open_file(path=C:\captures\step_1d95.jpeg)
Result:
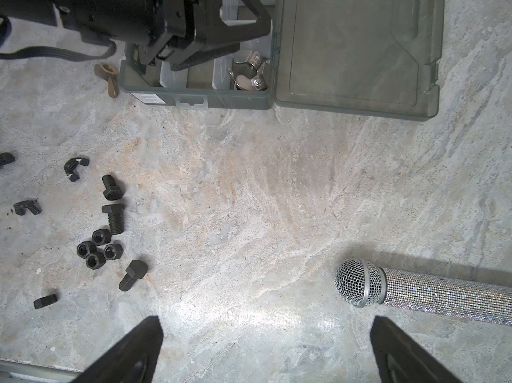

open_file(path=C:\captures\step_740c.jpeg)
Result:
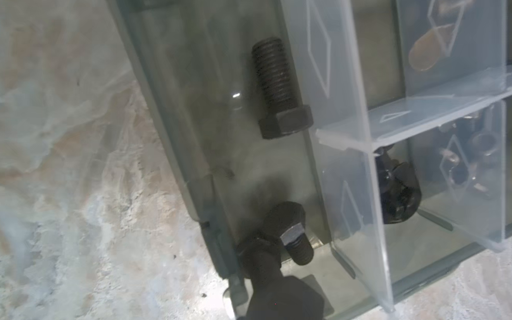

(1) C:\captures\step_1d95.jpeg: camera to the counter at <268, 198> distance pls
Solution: approx. 296 mm
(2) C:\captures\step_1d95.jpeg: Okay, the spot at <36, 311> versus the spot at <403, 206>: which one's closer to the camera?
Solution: the spot at <403, 206>
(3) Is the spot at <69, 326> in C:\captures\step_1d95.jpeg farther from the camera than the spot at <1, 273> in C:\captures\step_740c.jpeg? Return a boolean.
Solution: true
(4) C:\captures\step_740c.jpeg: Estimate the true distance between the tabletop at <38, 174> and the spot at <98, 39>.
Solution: approx. 62 mm
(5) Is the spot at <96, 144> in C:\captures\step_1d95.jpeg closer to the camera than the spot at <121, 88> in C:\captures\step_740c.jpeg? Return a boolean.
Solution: false
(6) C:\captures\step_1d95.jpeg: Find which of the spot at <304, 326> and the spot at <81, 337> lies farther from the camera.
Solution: the spot at <81, 337>
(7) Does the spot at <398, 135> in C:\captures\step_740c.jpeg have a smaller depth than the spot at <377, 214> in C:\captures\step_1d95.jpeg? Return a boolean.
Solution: true
